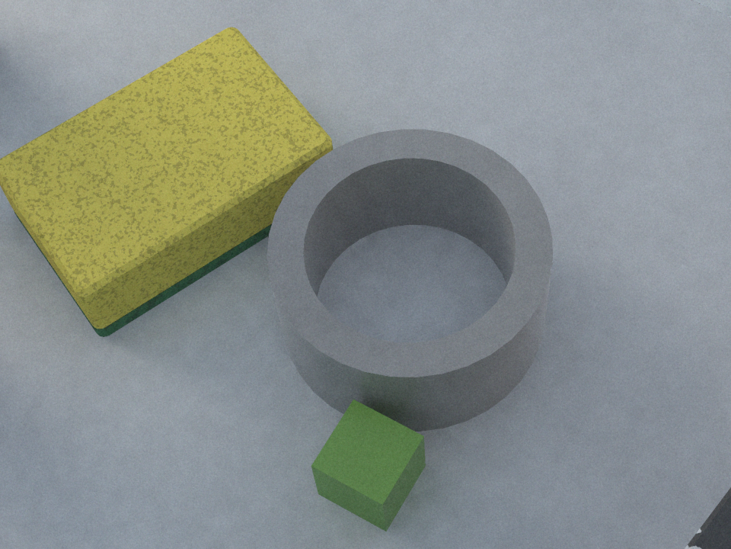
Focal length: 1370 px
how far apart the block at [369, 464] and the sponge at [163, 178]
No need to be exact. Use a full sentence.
The 3D distance between the block at [369, 464] and the sponge at [163, 178] comes to 14 cm.

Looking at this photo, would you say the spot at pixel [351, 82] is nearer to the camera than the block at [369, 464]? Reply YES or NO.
NO

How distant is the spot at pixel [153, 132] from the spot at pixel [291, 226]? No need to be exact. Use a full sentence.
Measured in 3D, the distance from the spot at pixel [291, 226] to the spot at pixel [153, 132] is 8 cm.

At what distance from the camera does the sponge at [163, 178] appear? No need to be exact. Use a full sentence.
From the viewpoint of this photo, the sponge at [163, 178] is 52 cm away.

